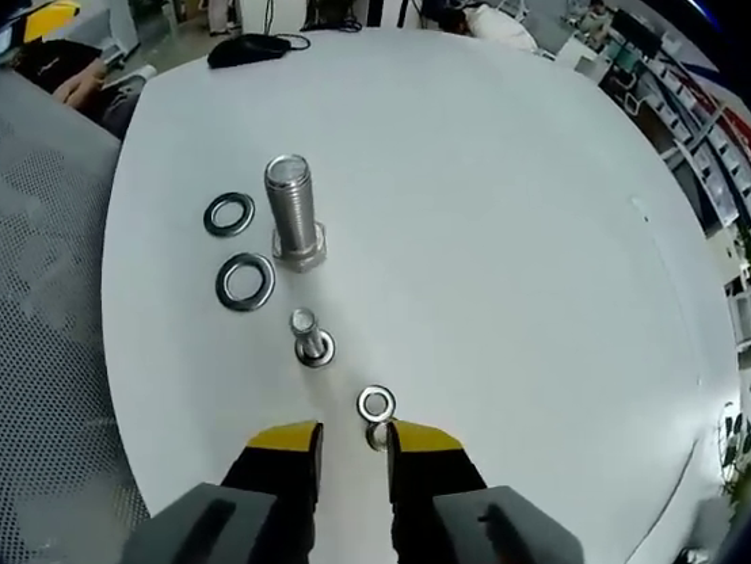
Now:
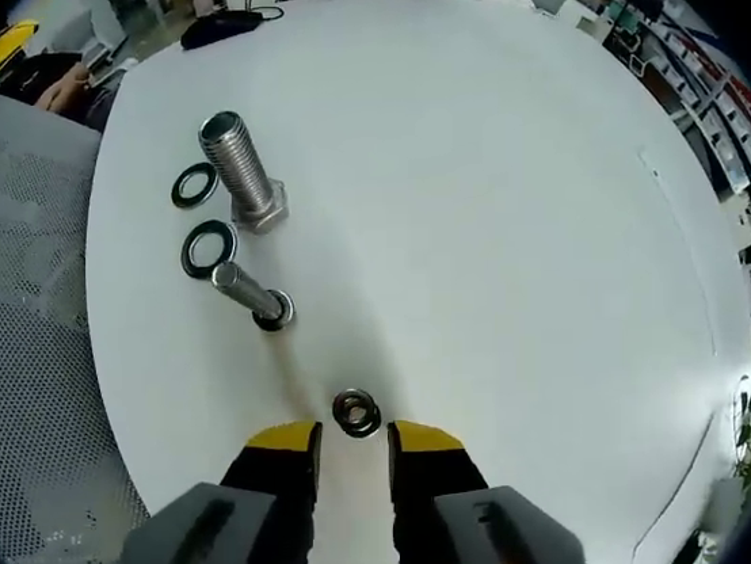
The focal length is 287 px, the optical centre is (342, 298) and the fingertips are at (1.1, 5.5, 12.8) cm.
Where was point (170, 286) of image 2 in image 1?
[202, 313]
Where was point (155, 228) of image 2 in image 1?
[184, 252]
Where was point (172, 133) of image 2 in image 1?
[199, 154]
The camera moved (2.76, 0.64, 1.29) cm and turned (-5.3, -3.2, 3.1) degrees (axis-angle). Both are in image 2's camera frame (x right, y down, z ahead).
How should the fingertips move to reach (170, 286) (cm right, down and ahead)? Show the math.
Same point in image 1: (202, 313)
Lens distortion: too large to triangulate
Estimated depth ≈ 14.6 cm
Right of the camera ≈ -10.1 cm
Down from the camera ≈ -0.7 cm
Offset = (right, down, depth) - fingertips = (-10.1, -0.7, 14.6) - (1.1, 5.5, 12.8) = (-11.2, -6.2, 1.8) cm
Would closing now pinch that exact spot? no
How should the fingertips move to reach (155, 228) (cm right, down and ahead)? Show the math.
Same point in image 1: (184, 252)
Lens distortion: too large to triangulate
Estimated depth ≈ 15.6 cm
Right of the camera ≈ -12.4 cm
Down from the camera ≈ -4.7 cm
Offset = (right, down, depth) - fingertips = (-12.4, -4.7, 15.6) - (1.1, 5.5, 12.8) = (-13.5, -10.2, 2.8) cm
Would closing now pinch that exact spot? no
